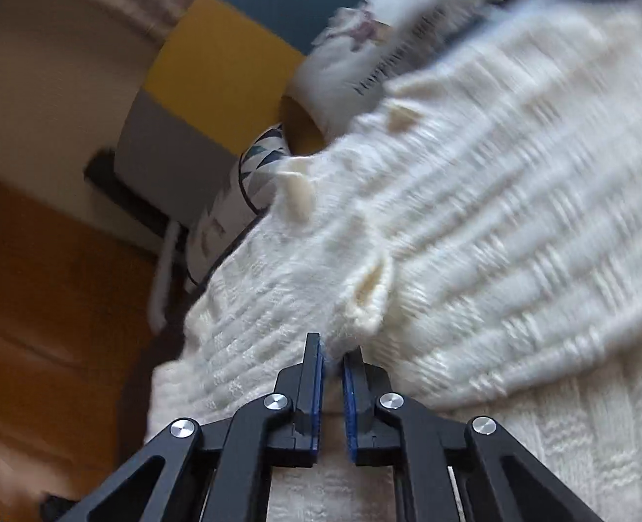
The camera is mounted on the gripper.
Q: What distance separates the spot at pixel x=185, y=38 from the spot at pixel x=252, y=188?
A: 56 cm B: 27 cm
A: A
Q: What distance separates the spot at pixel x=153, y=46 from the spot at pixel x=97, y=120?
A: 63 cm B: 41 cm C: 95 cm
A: B
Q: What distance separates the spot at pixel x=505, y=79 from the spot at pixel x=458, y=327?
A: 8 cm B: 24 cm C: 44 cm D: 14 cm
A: D
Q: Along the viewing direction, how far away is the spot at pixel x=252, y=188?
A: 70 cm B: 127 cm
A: A
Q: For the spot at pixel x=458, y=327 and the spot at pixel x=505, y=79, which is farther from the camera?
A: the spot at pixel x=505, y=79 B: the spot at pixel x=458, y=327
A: A
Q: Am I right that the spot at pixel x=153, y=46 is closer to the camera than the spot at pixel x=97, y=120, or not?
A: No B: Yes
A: B
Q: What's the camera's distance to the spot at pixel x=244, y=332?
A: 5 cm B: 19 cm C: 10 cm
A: B
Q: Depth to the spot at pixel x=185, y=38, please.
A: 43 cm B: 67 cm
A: B
